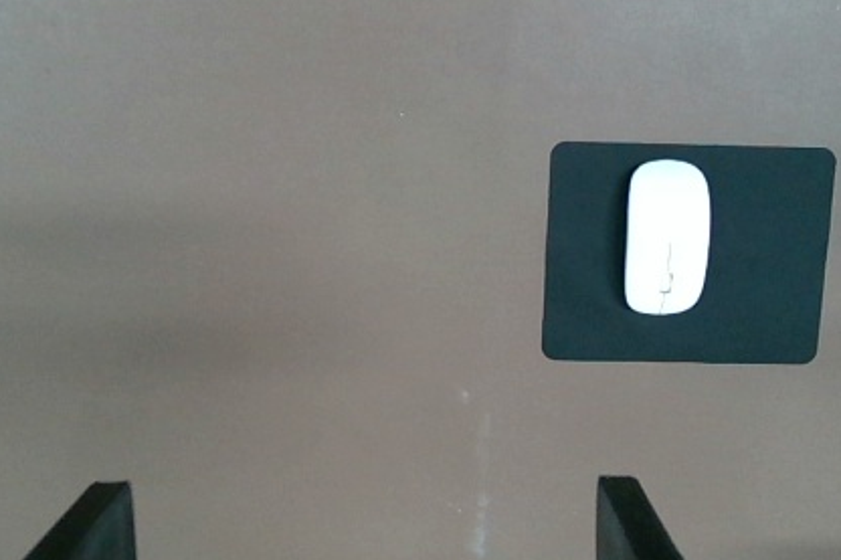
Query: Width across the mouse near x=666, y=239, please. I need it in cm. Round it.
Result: Probably around 6 centimeters.
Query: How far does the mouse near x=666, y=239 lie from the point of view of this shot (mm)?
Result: It's roughly 550 millimeters from the lens.
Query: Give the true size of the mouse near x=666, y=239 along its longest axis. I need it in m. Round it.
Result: I'd put the mouse near x=666, y=239 at 0.11 meters.
